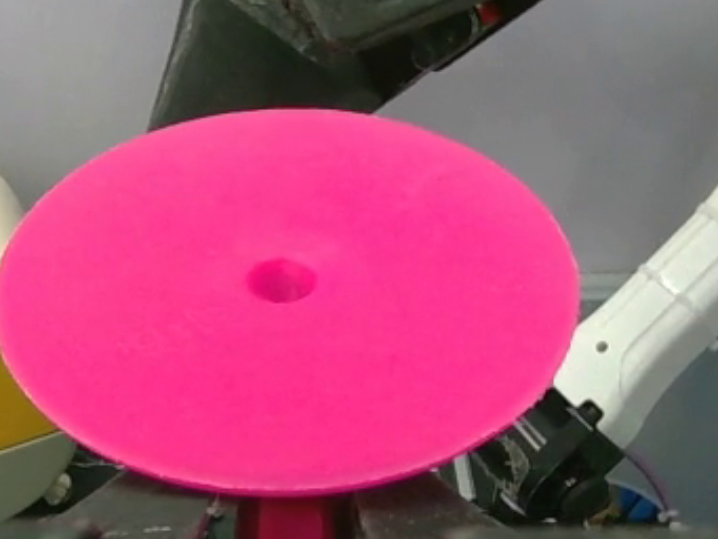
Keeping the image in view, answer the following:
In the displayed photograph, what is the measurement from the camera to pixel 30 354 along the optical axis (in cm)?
9.0

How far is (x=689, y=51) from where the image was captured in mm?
675

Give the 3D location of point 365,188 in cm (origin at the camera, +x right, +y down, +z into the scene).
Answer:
(0.1, -1.2, 11.9)

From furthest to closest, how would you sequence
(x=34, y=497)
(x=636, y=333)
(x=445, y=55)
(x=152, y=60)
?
(x=152, y=60) → (x=34, y=497) → (x=636, y=333) → (x=445, y=55)

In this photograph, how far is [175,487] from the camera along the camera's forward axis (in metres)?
0.089

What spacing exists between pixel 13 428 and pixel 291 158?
18.06 inches

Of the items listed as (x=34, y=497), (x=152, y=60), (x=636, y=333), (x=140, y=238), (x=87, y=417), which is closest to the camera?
(x=87, y=417)

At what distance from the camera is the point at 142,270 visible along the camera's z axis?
10.2cm

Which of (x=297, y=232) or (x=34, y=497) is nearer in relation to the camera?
(x=297, y=232)

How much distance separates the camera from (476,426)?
0.087 m

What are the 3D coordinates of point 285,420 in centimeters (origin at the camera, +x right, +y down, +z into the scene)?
(-0.8, 1.6, 8.9)

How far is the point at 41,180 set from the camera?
696 mm

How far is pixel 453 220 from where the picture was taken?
114mm

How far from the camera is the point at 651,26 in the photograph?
0.657m

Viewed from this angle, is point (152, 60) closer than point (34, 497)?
No

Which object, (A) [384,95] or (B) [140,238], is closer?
(B) [140,238]

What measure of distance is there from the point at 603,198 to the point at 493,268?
691 millimetres

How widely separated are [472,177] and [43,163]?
0.636m

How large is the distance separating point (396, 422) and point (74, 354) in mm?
37

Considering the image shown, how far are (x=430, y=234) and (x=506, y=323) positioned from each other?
0.019m

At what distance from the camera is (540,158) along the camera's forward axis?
2.398 ft

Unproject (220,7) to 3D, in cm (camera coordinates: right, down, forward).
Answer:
(-3.4, -6.4, 20.1)

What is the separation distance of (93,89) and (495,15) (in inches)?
19.74
